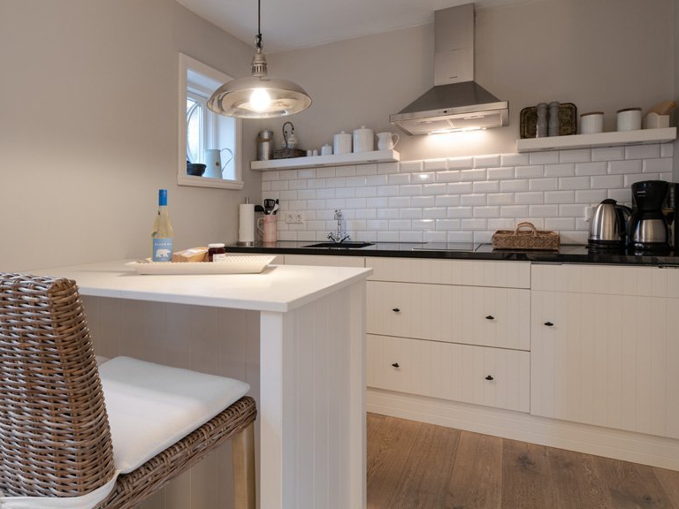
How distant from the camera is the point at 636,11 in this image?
263cm

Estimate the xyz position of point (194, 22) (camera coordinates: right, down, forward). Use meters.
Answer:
(-0.92, -1.46, 2.79)

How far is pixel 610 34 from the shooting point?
268cm

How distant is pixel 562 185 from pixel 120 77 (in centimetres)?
254

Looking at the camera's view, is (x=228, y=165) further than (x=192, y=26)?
Yes

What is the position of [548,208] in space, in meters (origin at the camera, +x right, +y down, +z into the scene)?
(1.25, -0.27, 2.81)

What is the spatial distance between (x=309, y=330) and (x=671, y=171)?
2402 millimetres

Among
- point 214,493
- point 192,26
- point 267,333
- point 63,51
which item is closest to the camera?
point 267,333

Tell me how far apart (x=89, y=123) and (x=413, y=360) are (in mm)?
2047

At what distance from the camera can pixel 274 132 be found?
352 centimetres

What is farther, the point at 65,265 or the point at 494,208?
the point at 494,208

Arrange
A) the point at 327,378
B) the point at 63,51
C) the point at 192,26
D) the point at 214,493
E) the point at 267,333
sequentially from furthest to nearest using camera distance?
the point at 192,26 > the point at 63,51 > the point at 214,493 > the point at 327,378 > the point at 267,333

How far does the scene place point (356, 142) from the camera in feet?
10.2

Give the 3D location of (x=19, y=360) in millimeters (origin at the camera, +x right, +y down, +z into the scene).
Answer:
(-529, 174, 714)

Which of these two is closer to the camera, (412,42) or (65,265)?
(65,265)

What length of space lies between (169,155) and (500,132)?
2037 mm

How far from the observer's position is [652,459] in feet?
7.03

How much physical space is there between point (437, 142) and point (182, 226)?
1.74 meters

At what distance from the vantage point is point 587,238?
8.98 feet

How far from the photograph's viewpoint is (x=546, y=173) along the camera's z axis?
110 inches

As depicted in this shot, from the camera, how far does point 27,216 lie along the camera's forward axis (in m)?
1.84

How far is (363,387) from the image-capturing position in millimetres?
1531

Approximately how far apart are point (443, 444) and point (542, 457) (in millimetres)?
444
